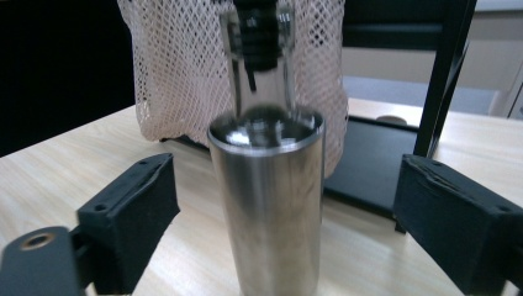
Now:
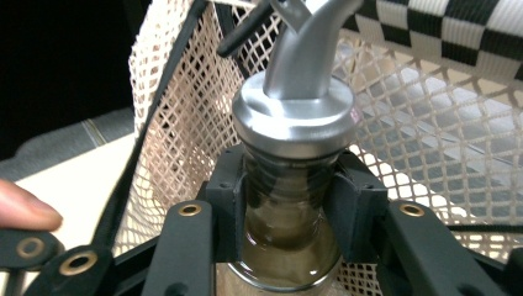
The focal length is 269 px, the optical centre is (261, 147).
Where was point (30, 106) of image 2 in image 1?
out of view
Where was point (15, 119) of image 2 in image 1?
out of view
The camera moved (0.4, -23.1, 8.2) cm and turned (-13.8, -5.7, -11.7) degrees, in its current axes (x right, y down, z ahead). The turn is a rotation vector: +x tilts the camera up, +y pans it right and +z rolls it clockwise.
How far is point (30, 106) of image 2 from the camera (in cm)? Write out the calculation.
Match in image 1: out of view, so can't triangulate
Estimated depth ≈ 109.3 cm
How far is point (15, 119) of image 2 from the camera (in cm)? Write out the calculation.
Match in image 1: out of view, so can't triangulate
Estimated depth ≈ 108.6 cm
